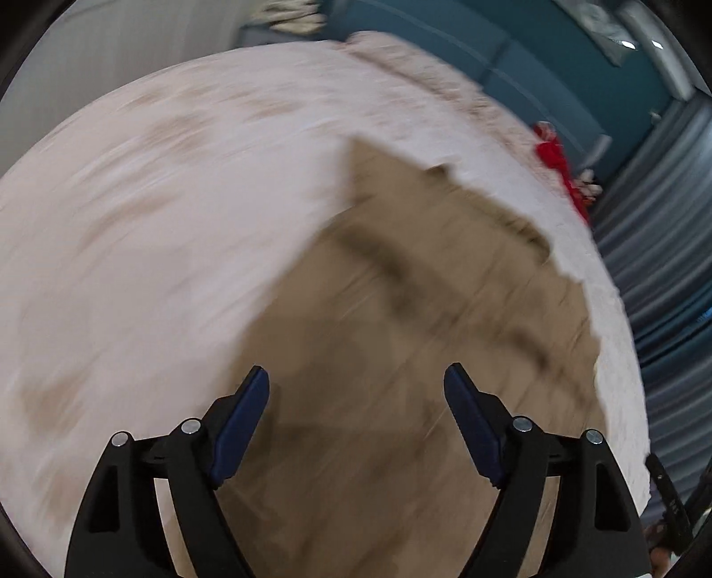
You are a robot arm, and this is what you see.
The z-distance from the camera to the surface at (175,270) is 6.5 in.
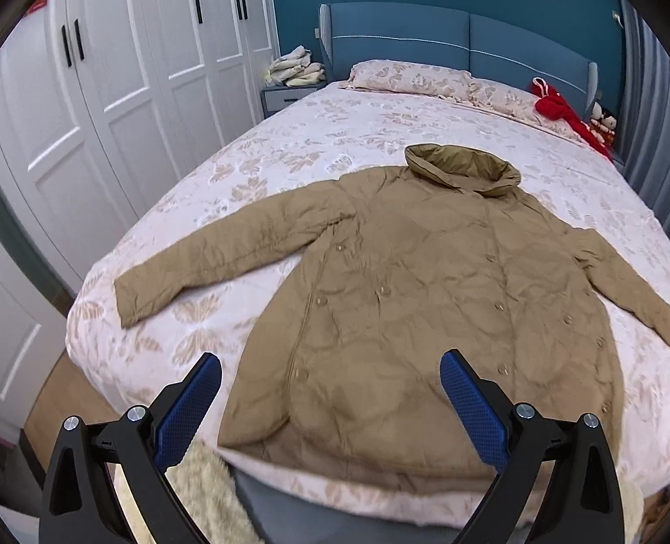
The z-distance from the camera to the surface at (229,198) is 21.3 in.
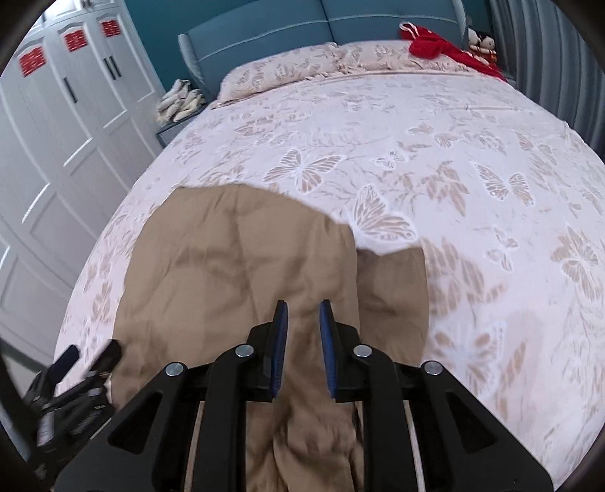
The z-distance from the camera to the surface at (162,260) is 7.1 in.
